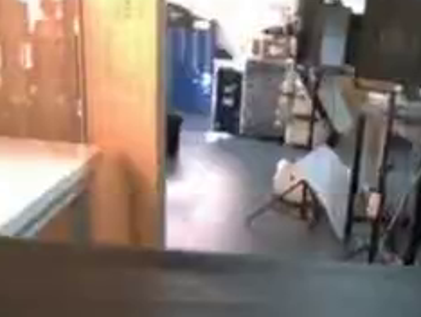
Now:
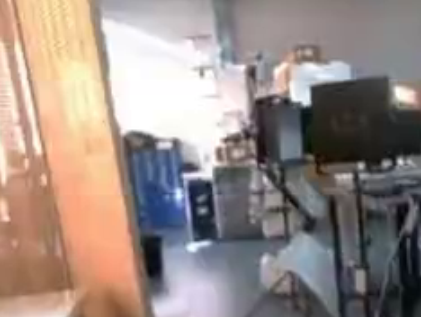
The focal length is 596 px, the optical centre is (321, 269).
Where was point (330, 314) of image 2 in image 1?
[335, 231]
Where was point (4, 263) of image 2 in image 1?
[21, 106]
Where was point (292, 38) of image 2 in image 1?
out of view
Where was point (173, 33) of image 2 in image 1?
out of view
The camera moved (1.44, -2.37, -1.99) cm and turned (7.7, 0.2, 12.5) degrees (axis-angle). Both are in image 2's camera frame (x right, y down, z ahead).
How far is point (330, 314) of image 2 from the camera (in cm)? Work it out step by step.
Same point in image 1: (335, 231)
Lens distortion: small
Without the rotation = (335, 231) rotated by (-7.7, -0.2, -12.5) degrees = (333, 309)
Disparity in y = 309 - 314 = -5 px, too small to triangulate
Estimated depth ≈ 358.6 cm
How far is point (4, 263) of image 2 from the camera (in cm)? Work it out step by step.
Same point in image 1: (21, 106)
Lens distortion: small
Without the rotation = (21, 106) rotated by (-7.7, -0.2, -12.5) degrees = (5, 256)
Disparity in y = 256 - 263 = -7 px, too small to triangulate
Estimated depth ≈ 130.1 cm
